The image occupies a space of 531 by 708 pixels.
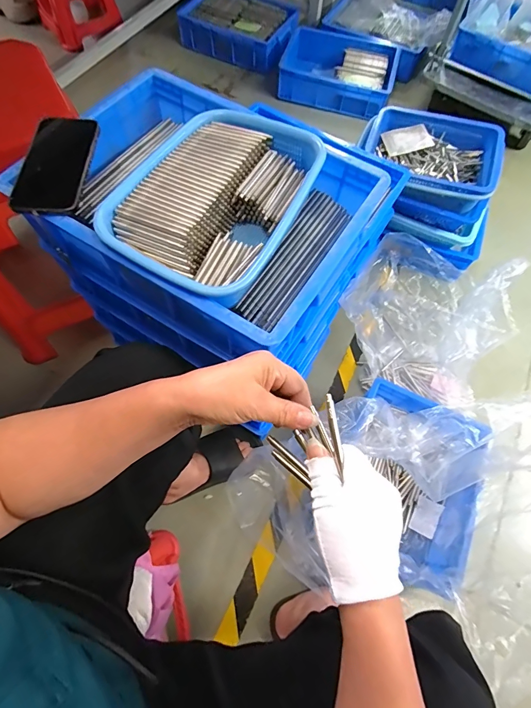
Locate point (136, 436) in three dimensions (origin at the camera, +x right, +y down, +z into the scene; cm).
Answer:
(-11.1, 7.1, 31.2)

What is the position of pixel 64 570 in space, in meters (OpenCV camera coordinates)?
(-0.200, 0.215, 0.361)

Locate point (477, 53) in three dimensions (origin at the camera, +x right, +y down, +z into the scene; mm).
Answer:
(676, -956, 1156)

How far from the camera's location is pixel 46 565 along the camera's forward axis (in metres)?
0.351

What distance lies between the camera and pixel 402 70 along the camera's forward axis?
1.393 m

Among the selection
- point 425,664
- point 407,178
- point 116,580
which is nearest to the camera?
point 425,664

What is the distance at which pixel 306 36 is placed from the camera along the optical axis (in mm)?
1392

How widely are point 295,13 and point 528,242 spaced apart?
126.0 cm

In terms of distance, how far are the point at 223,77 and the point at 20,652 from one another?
68.48 inches

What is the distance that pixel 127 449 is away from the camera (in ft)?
1.043

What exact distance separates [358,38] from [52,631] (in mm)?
1851

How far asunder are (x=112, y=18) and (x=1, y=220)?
1.171 meters

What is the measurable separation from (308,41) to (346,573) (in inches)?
70.30

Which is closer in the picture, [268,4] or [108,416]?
[108,416]

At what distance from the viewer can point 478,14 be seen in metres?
1.130

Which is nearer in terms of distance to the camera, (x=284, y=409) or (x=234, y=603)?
(x=284, y=409)

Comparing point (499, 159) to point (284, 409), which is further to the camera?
point (499, 159)

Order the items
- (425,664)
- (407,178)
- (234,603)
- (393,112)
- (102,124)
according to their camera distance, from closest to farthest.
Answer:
1. (425,664)
2. (102,124)
3. (234,603)
4. (407,178)
5. (393,112)

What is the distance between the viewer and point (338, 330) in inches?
37.63

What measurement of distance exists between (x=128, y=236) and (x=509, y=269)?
0.737 metres

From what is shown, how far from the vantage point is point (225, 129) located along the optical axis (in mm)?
510

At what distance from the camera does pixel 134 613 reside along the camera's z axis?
46.7 cm

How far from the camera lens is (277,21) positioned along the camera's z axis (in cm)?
142.8
